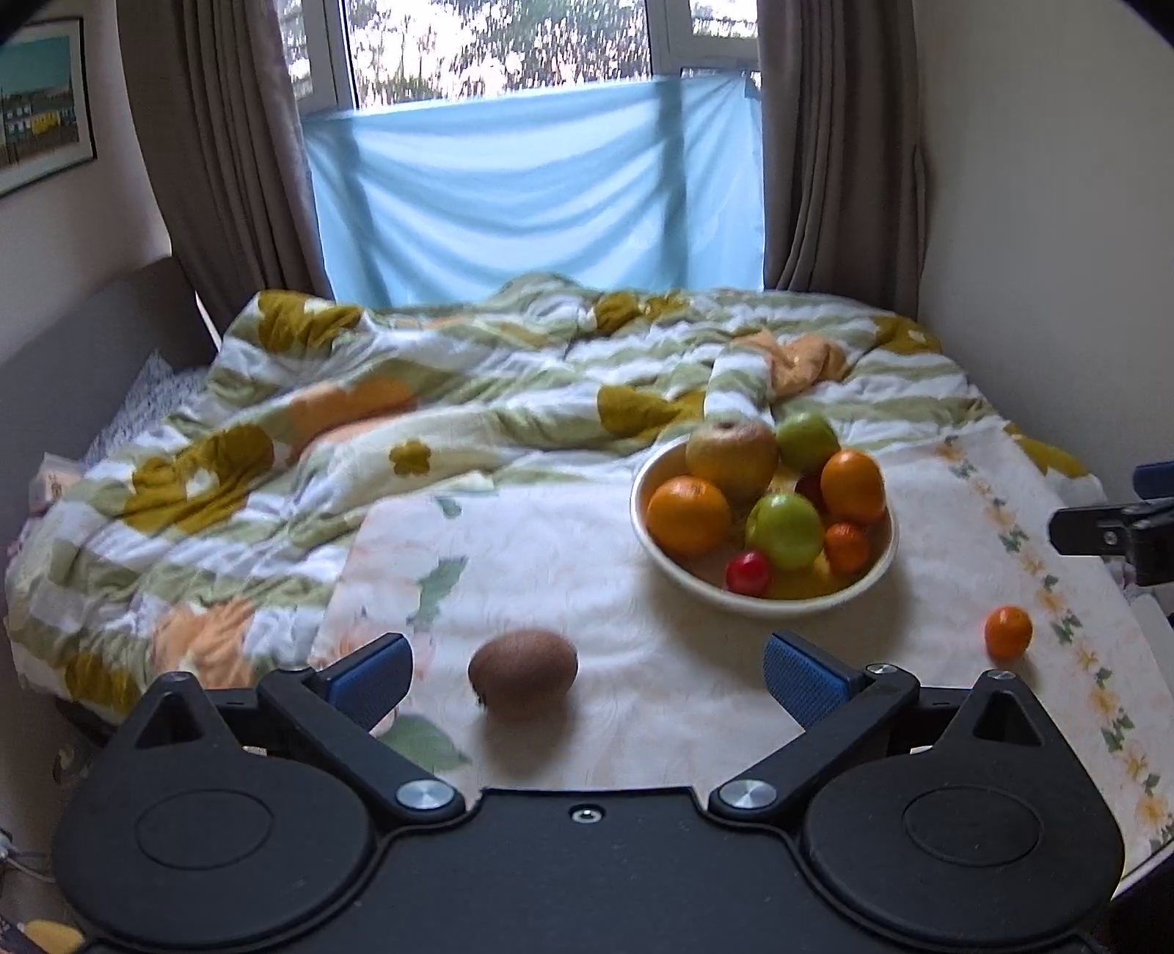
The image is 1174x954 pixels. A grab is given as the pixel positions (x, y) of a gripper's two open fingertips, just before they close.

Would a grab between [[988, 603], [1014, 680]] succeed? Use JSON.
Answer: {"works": true}

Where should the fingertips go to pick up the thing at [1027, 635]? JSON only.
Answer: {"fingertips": [[974, 614], [1032, 664]]}

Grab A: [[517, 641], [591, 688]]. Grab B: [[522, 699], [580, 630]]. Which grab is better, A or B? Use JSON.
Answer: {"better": "A", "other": "finger_hits_object"}

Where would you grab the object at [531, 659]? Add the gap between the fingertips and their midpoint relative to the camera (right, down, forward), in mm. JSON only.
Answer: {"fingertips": [[475, 715], [578, 647]], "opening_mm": 76, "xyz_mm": [-35, 99, 312]}

